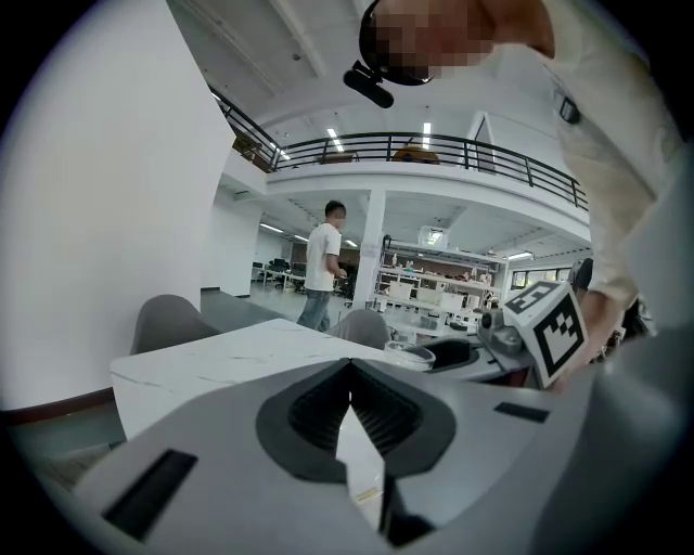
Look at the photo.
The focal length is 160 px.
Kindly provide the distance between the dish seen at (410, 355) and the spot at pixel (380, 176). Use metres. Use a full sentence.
Measured point to point, the dish seen at (410, 355) and the spot at pixel (380, 176) are 2.72 meters apart.
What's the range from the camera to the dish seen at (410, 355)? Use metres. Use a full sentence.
From the lens, the dish seen at (410, 355) is about 0.15 meters away.
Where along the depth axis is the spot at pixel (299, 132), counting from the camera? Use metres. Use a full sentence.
Relative to the camera, the spot at pixel (299, 132) sits at a depth of 4.43 meters.
